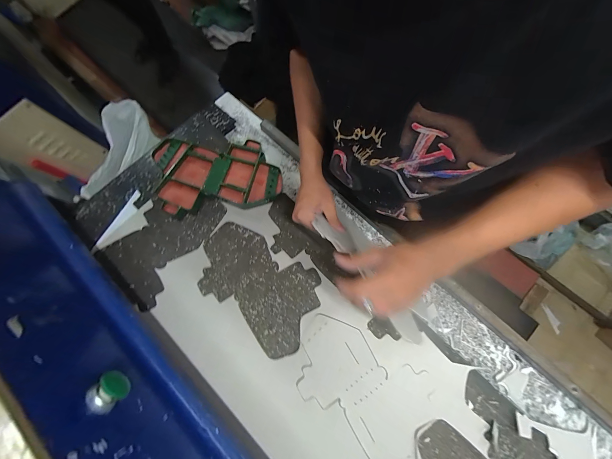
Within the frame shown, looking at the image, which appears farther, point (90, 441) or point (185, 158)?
point (185, 158)

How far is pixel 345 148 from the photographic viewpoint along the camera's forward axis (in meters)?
0.422

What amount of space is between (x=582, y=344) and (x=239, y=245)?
80.72 inches

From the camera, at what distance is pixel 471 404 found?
517mm

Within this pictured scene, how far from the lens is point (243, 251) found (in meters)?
0.609

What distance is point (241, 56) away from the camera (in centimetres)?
125.4

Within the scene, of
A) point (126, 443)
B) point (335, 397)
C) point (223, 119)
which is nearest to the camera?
point (126, 443)

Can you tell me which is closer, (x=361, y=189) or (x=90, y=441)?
(x=90, y=441)

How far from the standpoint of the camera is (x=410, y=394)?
1.715ft

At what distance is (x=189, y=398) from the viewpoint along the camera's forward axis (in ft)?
1.450

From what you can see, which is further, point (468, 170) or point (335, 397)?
point (335, 397)

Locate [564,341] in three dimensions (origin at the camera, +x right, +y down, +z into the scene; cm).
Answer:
(148.3, 64.0, 150.8)

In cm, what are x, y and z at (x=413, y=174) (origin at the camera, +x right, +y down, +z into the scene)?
(13.8, -7.0, 33.8)

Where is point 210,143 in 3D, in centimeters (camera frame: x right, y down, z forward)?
(-24.8, -22.5, 68.5)

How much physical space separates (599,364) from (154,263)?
225.8cm

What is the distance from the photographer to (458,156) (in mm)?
270

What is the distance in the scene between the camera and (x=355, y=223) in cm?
64.7

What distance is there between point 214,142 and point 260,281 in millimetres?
383

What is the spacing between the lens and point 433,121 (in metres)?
0.244

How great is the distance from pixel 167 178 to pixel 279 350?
0.469 metres

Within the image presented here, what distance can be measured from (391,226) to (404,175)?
0.259 metres

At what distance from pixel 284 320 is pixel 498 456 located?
0.469m

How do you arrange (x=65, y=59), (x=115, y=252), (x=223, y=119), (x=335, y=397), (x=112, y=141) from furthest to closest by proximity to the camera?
(x=65, y=59), (x=112, y=141), (x=223, y=119), (x=115, y=252), (x=335, y=397)
